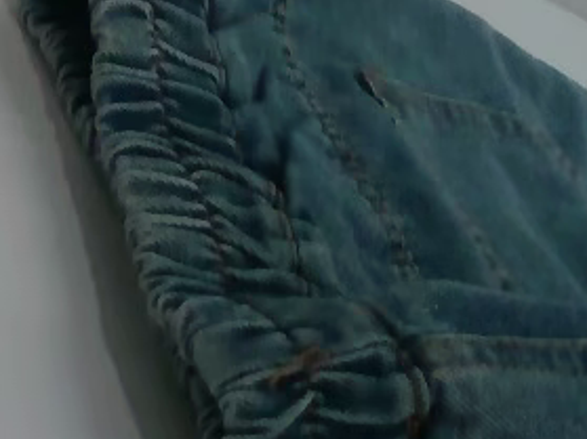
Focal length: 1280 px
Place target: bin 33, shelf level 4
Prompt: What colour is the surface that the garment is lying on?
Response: White or light grey

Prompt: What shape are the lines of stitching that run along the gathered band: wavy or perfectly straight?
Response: Wavy

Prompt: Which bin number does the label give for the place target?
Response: Bin 33

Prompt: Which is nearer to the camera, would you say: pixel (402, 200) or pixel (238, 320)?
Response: Pixel (238, 320).

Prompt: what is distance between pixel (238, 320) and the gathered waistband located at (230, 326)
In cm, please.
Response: 0.4 cm.

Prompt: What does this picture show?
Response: A close-up of a blue denim garment with a gathered elastic waistband and visible stitching, lying on a pale surface.

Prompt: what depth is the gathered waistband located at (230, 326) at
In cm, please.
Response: 26.7 cm.

